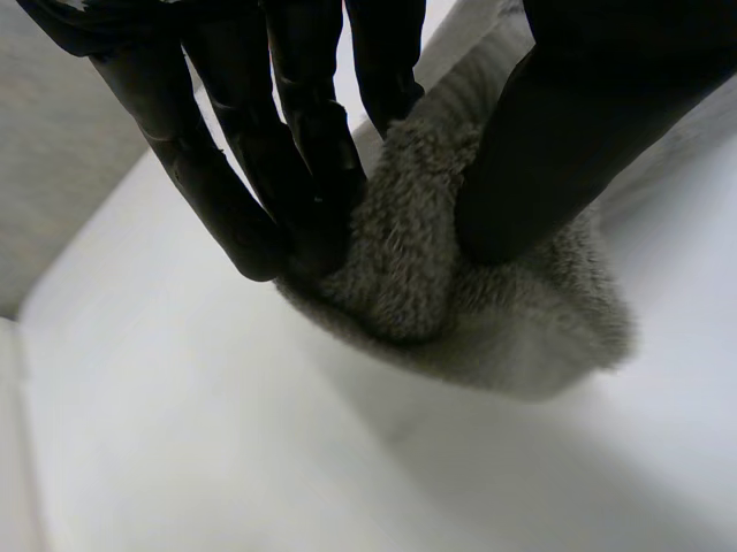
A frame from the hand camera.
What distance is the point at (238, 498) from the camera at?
about 263 mm
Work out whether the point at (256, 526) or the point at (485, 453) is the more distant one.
the point at (256, 526)
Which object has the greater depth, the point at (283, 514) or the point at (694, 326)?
the point at (283, 514)
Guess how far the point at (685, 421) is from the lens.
about 188 mm
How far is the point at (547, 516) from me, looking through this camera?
about 190 mm
